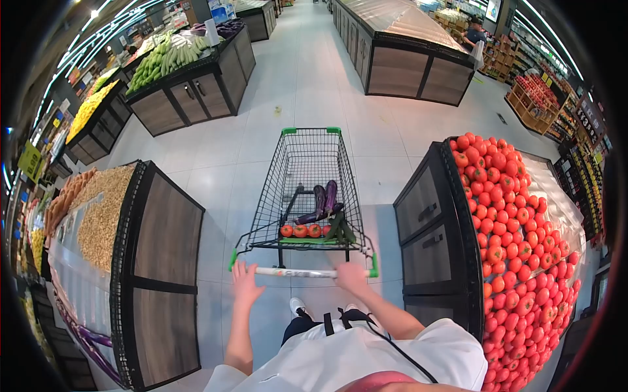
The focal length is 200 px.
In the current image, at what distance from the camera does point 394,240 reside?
4.847ft

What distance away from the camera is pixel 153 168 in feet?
3.46

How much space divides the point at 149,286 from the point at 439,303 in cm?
170.2

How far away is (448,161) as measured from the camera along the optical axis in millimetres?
832

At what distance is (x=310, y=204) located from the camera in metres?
1.27

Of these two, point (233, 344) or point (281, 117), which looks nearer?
point (233, 344)

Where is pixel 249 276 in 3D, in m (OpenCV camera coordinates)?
(-0.195, 0.246, 0.587)

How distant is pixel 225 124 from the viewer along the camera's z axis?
2160mm

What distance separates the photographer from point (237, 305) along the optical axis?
1.599 ft

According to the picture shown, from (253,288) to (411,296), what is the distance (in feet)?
3.66

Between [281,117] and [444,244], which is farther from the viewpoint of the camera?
[281,117]

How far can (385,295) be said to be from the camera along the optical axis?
1356 millimetres

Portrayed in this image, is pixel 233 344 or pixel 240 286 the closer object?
pixel 233 344

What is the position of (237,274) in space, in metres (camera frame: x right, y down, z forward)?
(-0.240, 0.248, 0.599)

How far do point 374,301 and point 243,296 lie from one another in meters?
0.38

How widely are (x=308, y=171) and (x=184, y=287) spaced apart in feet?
4.22

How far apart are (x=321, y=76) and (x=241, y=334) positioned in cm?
279.2

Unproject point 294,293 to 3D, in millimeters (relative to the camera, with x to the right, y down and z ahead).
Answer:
(-118, 702, 1381)

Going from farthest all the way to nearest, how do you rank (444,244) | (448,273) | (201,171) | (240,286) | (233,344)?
(201,171), (444,244), (448,273), (240,286), (233,344)

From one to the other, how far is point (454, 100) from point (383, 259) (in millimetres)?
2275

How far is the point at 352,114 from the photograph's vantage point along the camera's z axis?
212.7 centimetres

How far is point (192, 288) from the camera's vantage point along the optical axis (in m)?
1.32

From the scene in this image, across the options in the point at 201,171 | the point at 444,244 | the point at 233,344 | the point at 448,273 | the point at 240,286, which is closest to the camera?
the point at 233,344
